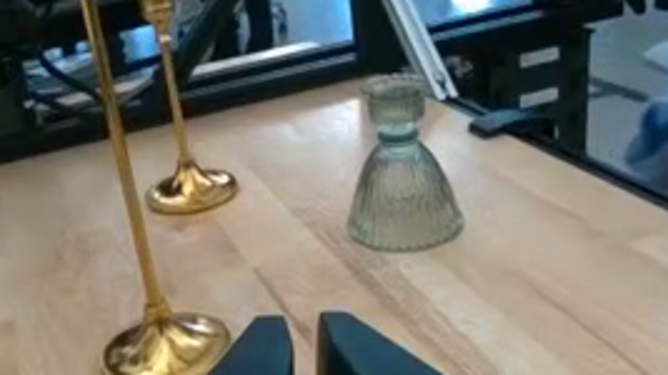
* **depth at the spot at (451,161):** 59.3cm
* **the spot at (544,123) farther than the spot at (68,261) by:** 12.4cm
* **the spot at (411,288) compared to the spot at (579,178), nearer:** the spot at (411,288)
* **sensor-to-spot at (268,303) distance:** 43.9cm
* **range to the spot at (516,323):** 40.3cm
